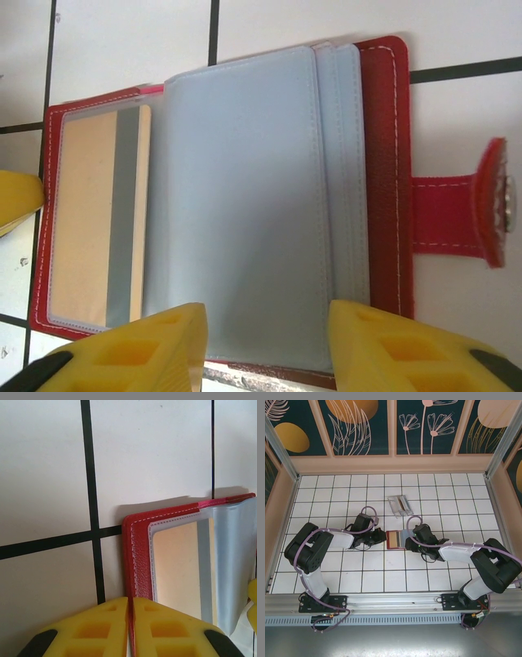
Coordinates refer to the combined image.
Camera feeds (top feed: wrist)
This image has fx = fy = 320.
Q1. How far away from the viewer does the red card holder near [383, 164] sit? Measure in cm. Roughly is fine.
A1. About 9 cm

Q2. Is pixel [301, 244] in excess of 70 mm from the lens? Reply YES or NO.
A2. YES

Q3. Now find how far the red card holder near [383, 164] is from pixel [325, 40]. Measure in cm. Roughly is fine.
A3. About 5 cm

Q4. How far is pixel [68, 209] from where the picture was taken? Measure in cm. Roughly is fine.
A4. About 14 cm

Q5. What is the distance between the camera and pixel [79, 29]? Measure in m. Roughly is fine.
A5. About 0.16 m

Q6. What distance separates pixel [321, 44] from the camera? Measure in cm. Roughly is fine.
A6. About 10 cm

